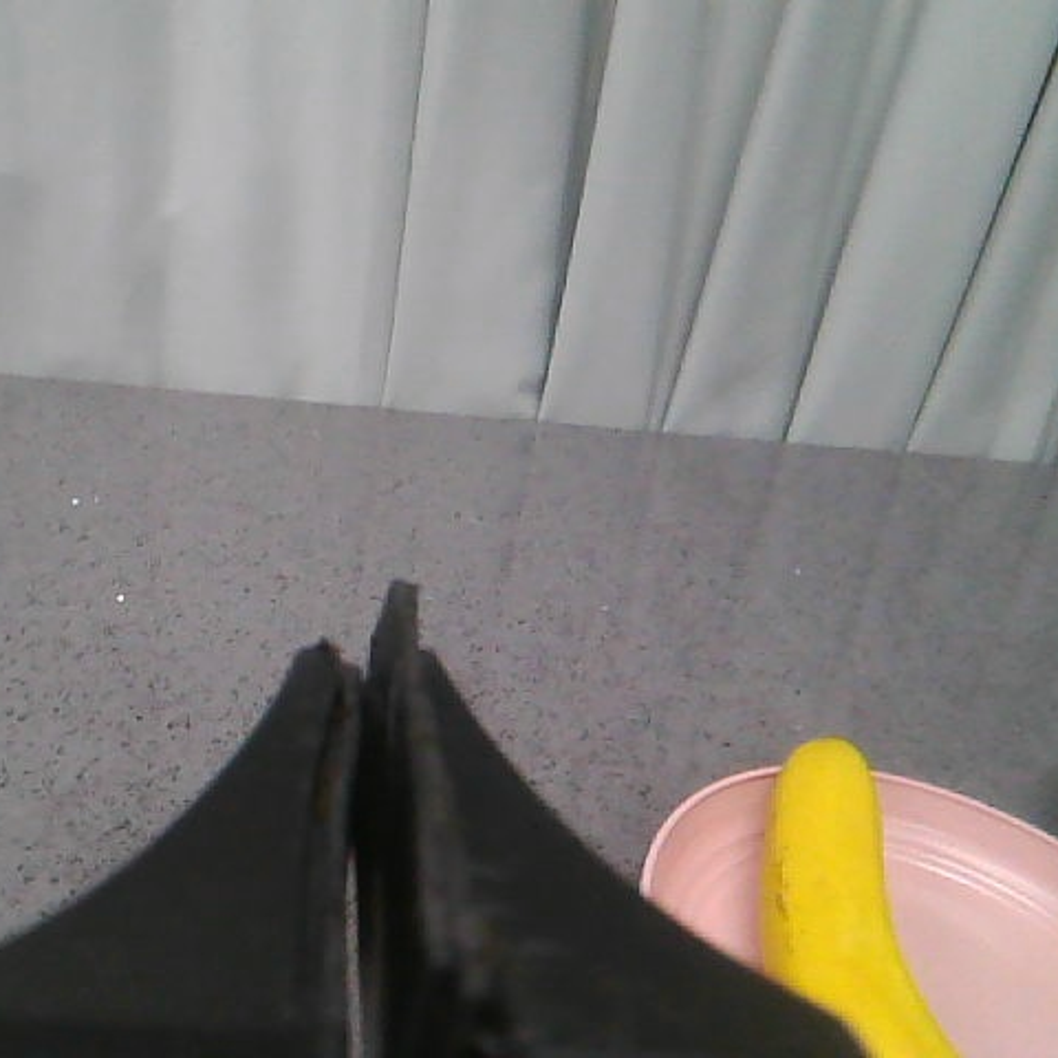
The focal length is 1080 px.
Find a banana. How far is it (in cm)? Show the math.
Position in the image: (829, 882)
Edges: (764, 936), (888, 898)
Apparent size = sqrt((888 - 764)^2 + (936 - 898)^2) = 130 px
Real size ≈ 4.1 cm
Depth = focal length * real size / apparent size = 1080 * 4.1 / 130 = 34.1 cm
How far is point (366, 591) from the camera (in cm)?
55.7
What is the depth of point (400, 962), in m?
0.08
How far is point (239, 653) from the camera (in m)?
0.50
